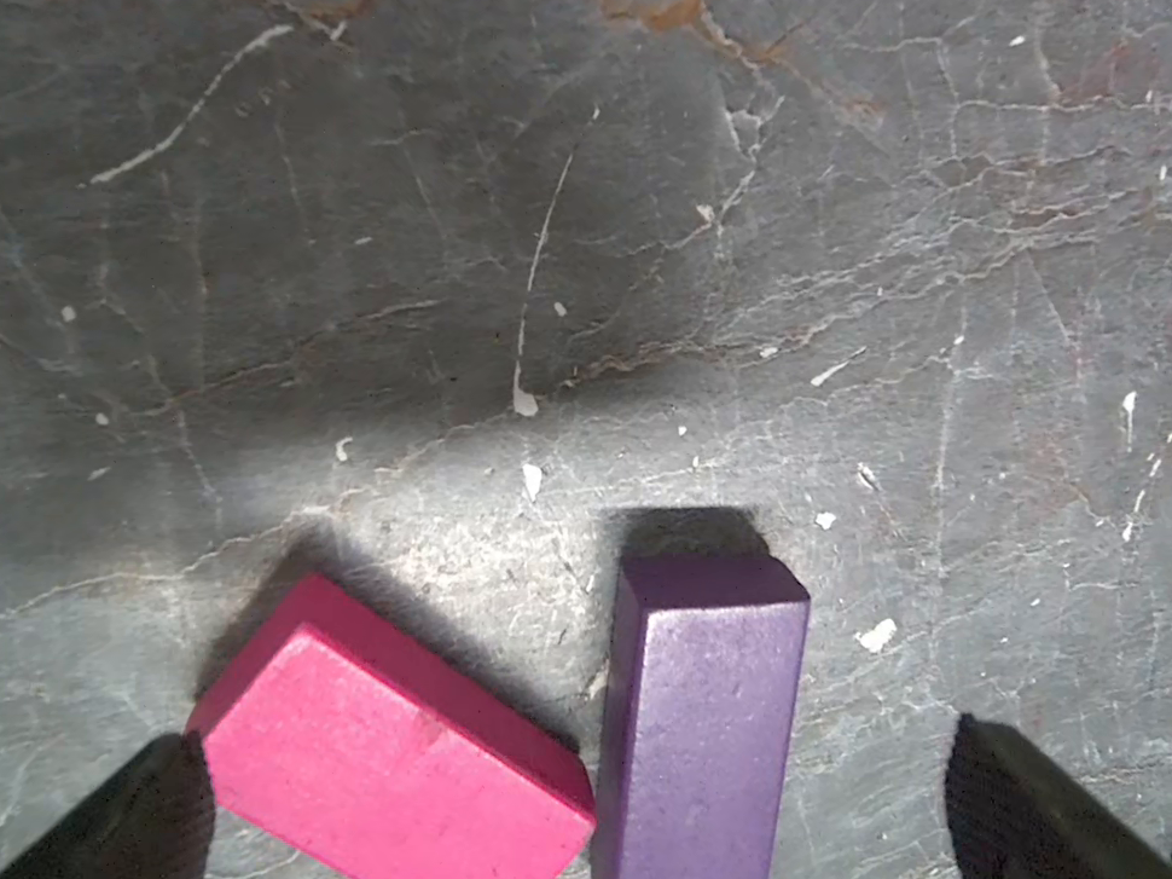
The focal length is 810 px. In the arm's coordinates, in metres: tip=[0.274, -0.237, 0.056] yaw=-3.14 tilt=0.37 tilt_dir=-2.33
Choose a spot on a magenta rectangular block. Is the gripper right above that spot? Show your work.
Magenta rectangular block: pixel (371, 759)
Where the gripper would land: (517, 600)
Gap right in the picture ~ -0.024 m
Gap up in the picture ~ -0.013 m
Picture right, in the arm's axes = (cos(yaw), sin(yaw)) = (cos(-3.14), sin(-3.14)) = (-1.000, -0.002)
Picture up, in the arm's axes = (-sin(yaw), cos(yaw)) = (0.002, -1.000)
Move = gap right * picture right + gap up * picture up = -0.024 * (-1.000, -0.002) + (-0.013) * (0.002, -1.000) = (0.024, 0.013) m
Target = tip + move = (0.274, -0.237) + (0.024, 0.013) = (0.298, -0.224) m
Distance to move = sqrt(0.024**2 + 0.013**2) = 0.027 m
Lined up (within 0.02 m)? 0.027 >= 0.02, so no
